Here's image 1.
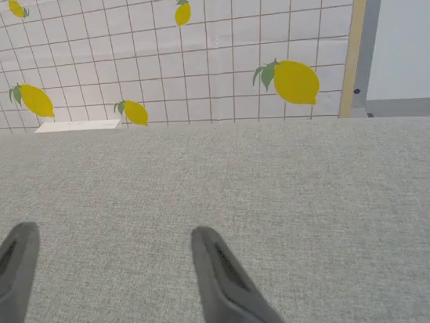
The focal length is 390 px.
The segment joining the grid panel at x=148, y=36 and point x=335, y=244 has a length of 67.4 centimetres.
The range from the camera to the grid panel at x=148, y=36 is 79.0 centimetres.
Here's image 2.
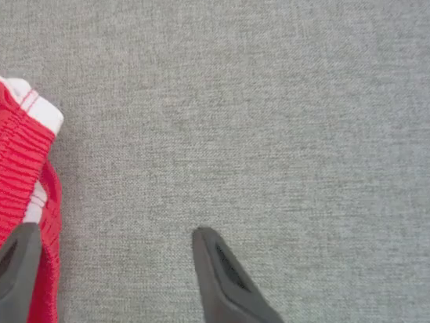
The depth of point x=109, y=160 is 15.7 centimetres.
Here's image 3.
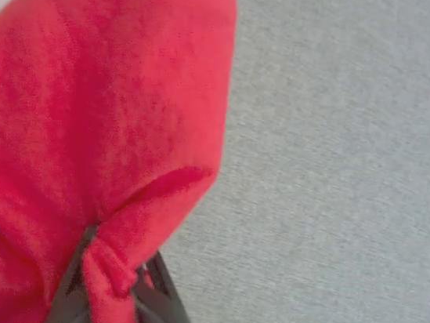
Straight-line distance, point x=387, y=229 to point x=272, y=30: 11.3 centimetres.
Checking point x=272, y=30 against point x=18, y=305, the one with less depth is point x=18, y=305.
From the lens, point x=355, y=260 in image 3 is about 20.9 centimetres away.
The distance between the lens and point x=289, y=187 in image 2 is 15.8 centimetres.
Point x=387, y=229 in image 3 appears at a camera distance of 22.0 centimetres.
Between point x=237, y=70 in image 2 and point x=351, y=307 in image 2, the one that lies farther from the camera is point x=237, y=70 in image 2.
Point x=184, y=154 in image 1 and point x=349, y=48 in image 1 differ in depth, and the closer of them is point x=184, y=154 in image 1.
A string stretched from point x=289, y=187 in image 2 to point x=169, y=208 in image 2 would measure 4.5 centimetres.
